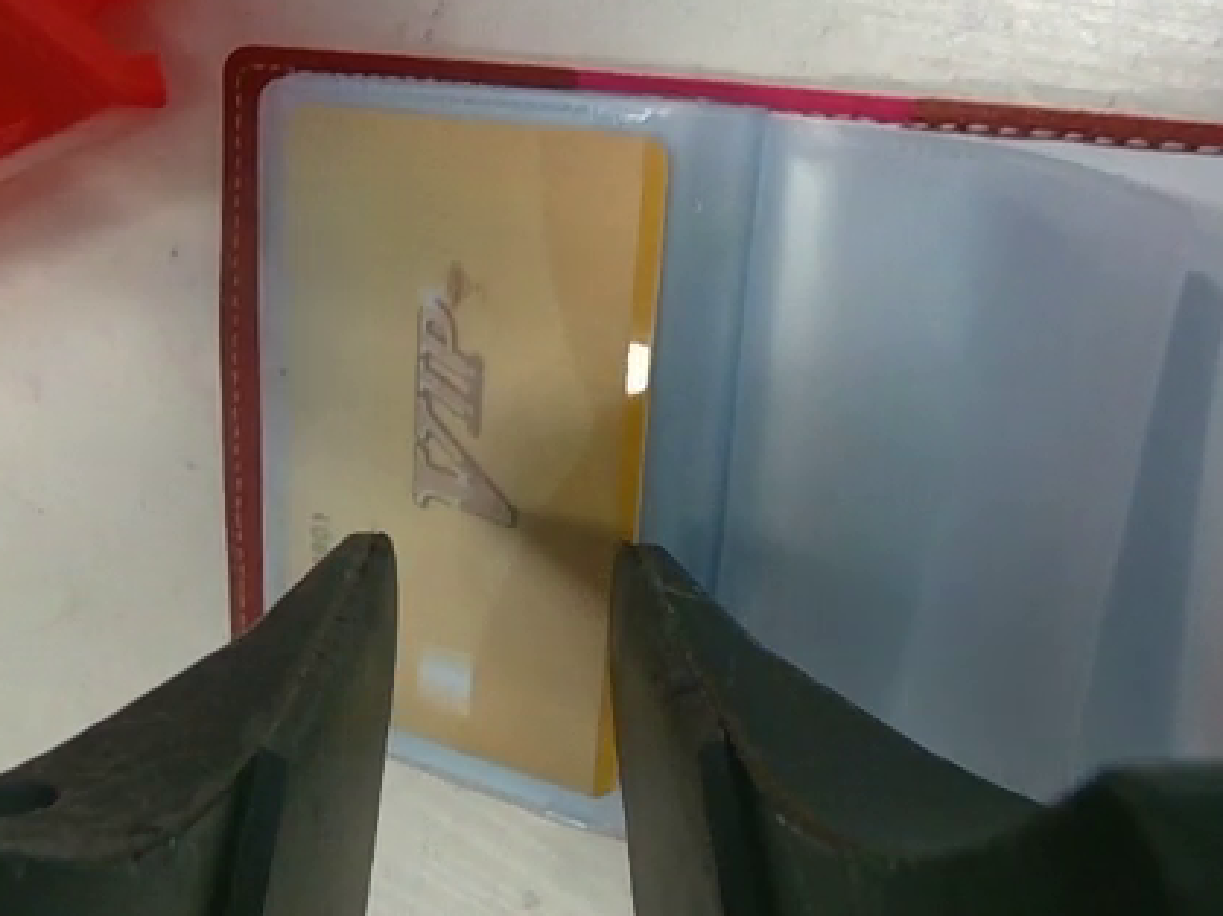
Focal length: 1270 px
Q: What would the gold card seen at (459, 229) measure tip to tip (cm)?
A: 8.6 centimeters, roughly.
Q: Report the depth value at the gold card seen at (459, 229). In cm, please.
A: 15.8 centimeters from the camera.
